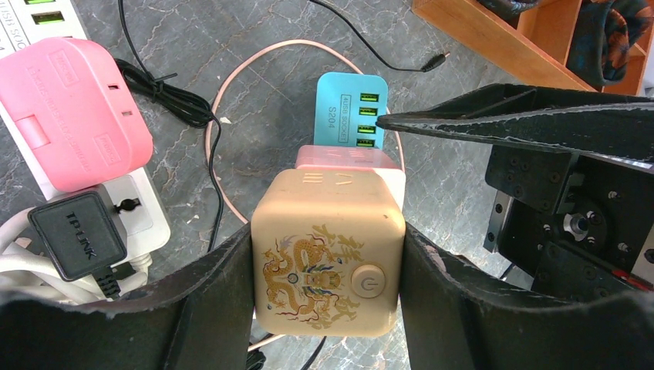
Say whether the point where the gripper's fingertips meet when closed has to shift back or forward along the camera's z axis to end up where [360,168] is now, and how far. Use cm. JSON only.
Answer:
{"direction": "forward", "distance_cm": 2.0}

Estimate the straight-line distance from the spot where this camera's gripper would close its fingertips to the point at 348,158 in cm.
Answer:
5.0

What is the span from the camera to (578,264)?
15.3 cm

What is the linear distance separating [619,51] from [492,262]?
275mm

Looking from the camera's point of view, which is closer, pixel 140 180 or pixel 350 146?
pixel 140 180

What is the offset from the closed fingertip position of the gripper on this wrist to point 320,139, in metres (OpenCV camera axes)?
(-0.006, -0.051, 0.083)

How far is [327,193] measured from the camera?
0.13 metres

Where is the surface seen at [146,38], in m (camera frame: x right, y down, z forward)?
(-0.120, -0.095, 0.213)

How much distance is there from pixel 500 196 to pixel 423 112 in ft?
0.26

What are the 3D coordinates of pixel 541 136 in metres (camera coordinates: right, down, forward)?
(0.086, -0.020, 0.136)

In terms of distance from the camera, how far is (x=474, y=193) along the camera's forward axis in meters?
0.37

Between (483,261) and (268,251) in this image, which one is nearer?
(268,251)

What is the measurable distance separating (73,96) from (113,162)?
0.03 meters

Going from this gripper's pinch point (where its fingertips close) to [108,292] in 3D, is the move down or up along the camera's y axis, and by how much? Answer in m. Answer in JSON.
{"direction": "down", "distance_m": 0.032}

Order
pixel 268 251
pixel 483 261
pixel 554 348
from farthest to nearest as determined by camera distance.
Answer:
pixel 483 261 > pixel 268 251 > pixel 554 348

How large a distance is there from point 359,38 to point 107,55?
0.638ft

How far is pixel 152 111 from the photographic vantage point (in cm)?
21.9

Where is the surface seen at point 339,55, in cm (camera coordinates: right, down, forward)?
(0.6, -10.8, 27.6)

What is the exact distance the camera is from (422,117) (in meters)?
0.16

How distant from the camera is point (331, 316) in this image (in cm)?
12.8

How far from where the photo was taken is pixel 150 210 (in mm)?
198

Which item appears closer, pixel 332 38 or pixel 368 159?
pixel 368 159

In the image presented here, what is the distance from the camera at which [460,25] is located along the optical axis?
30.9 cm

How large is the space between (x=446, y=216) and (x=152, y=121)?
28.6cm

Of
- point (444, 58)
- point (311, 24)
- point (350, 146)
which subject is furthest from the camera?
point (444, 58)

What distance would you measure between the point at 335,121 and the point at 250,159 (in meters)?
0.07

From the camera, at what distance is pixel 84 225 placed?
14.4cm
